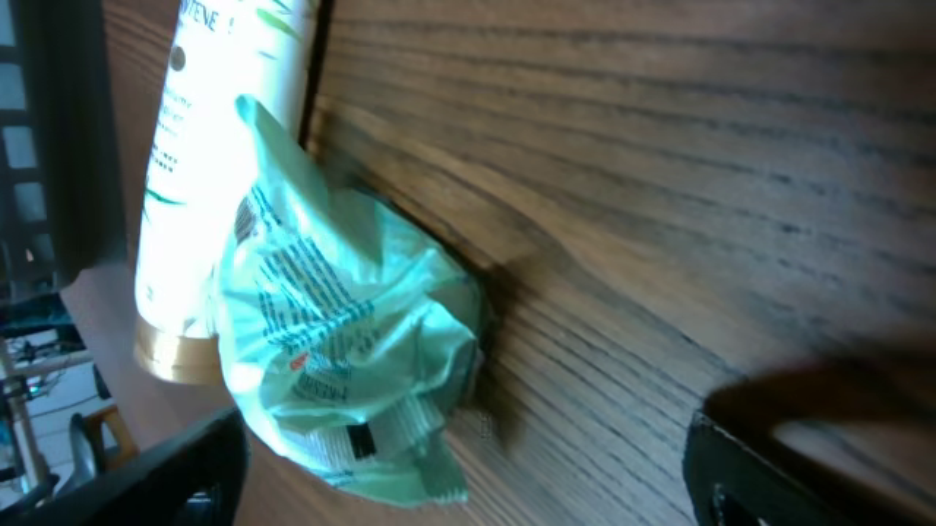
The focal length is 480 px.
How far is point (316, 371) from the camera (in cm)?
10.9
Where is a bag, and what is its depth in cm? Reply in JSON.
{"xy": [348, 300], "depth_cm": 11.7}
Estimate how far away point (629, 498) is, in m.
0.11
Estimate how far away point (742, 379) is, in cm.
9.2
